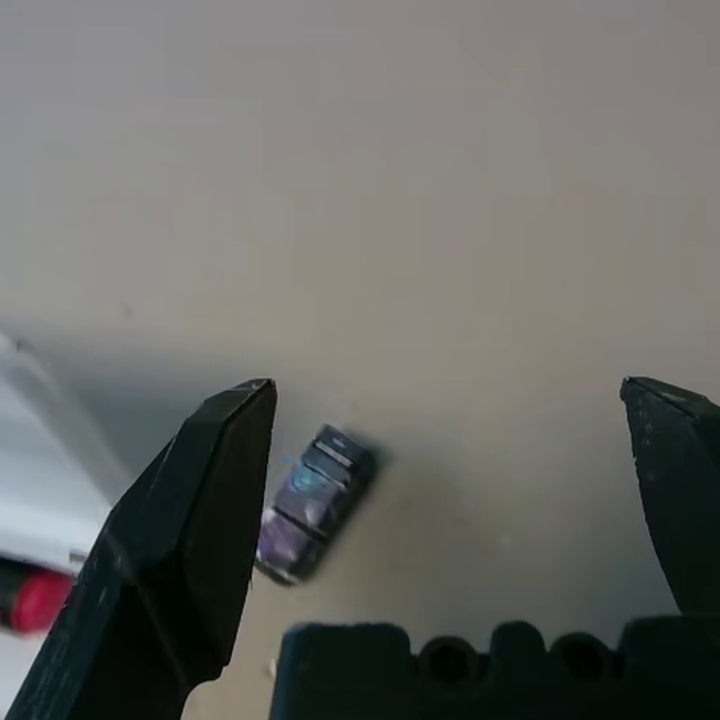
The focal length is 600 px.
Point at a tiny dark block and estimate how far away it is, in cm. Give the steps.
Pixel: (315, 501)
Edge pixels: (267, 574), (357, 437)
Span in the image = sqrt((357 - 267)^2 + (574 - 437)^2) = 164 px
Physical span ≈ 4.4 cm
Depth = focal length * physical span / span in the image = 600 * 4.4 / 164 = 16.1 cm
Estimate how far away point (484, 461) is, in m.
0.17
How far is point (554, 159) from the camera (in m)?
0.22
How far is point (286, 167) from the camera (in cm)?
23.3
